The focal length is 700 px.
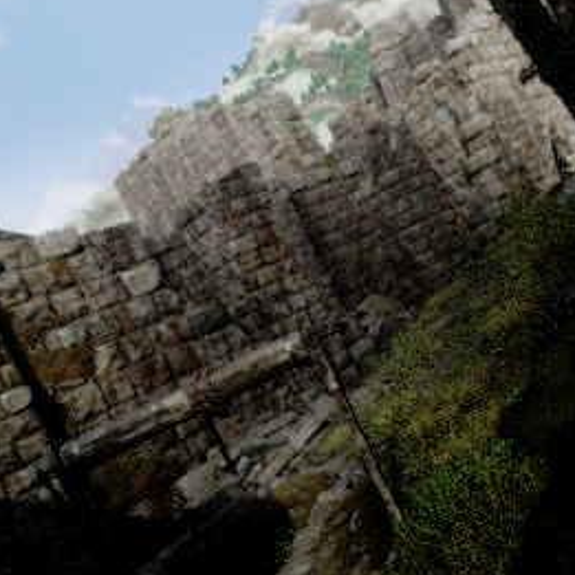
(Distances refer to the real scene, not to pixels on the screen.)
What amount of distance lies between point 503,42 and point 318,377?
1347 cm

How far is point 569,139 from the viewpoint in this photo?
70.6 ft

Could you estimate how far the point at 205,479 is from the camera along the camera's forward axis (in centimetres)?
1124

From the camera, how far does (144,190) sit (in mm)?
34476

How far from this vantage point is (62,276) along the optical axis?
11339 mm

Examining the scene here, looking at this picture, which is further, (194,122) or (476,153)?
(194,122)

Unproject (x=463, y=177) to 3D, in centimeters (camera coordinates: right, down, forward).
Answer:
(535, -336, 2091)

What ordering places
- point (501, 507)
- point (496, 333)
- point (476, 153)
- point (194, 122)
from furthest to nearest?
point (194, 122) > point (476, 153) > point (496, 333) > point (501, 507)

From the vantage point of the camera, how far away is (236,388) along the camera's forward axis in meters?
5.55

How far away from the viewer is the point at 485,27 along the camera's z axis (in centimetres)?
2038

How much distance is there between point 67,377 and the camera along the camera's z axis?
429 inches

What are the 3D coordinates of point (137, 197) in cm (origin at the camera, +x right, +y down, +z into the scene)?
(-673, -418, 3459)

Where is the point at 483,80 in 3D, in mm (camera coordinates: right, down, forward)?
(5571, -5914, 19521)

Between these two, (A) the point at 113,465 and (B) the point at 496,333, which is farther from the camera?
(A) the point at 113,465

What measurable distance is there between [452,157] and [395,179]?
20.3 feet

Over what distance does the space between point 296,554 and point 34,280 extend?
7.63m

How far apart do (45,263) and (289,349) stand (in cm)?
679

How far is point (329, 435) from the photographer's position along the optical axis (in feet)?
32.3

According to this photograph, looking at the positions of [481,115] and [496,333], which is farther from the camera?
[481,115]

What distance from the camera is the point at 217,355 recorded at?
12338mm

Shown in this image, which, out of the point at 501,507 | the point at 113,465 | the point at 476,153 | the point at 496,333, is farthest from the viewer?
the point at 476,153

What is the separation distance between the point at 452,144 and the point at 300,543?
58.5ft

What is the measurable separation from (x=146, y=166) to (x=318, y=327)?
73.4 ft
